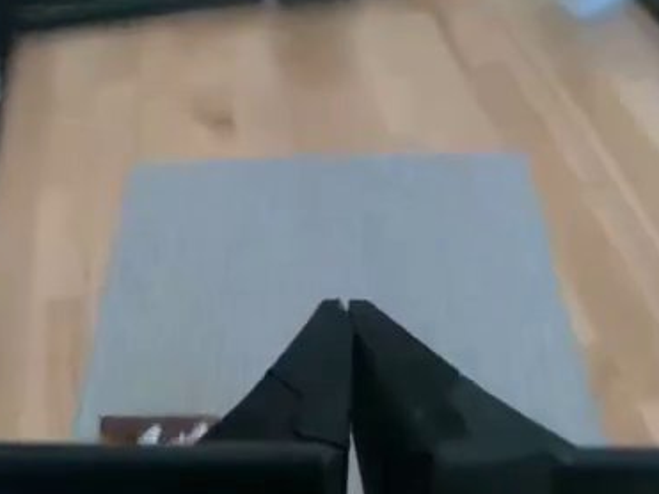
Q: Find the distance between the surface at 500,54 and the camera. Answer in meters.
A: Roughly 0.632 m
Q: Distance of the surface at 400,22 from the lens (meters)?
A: Roughly 0.665 m
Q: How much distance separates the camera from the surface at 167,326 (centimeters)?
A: Roughly 43.1 cm
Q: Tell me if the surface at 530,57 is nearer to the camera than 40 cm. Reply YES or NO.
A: NO
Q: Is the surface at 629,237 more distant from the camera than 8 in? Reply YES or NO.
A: YES
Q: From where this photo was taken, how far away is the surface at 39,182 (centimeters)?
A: Roughly 51.2 cm
